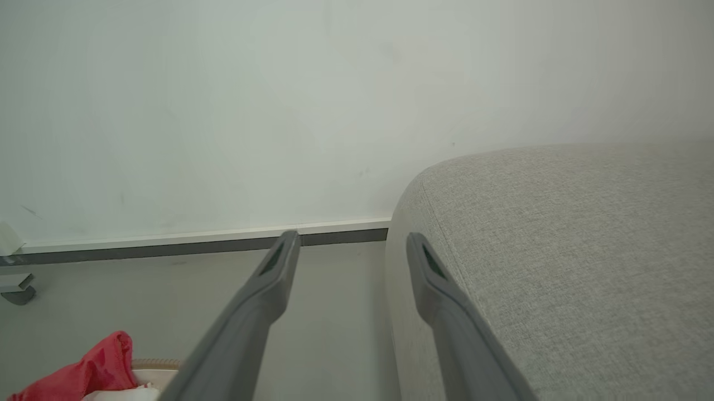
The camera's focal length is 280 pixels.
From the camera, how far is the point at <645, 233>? 17.5 cm
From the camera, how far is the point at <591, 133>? 55.7 cm
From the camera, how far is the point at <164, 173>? 58.9 cm
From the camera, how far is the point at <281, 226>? 68.4 cm
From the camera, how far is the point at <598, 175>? 23.9 cm
